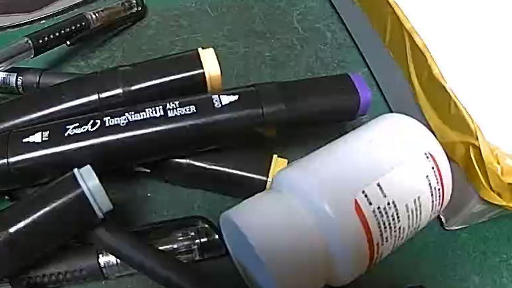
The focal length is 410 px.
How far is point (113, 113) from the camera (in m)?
0.114
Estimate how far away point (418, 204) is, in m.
0.100
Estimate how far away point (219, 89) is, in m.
0.124
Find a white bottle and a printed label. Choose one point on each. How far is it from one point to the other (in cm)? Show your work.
White bottle: pixel (331, 214), depth ≈ 9.4 cm
Printed label: pixel (395, 204), depth ≈ 9.8 cm
Offset in the image plane ≈ 1.8 cm
Depth offset = 9.8 - 9.4 = 0.4 cm
Total distance = sqrt(offset in the image plane^2 + depth offset^2) = sqrt(1.8^2 + 0.4^2) = 1.8 cm
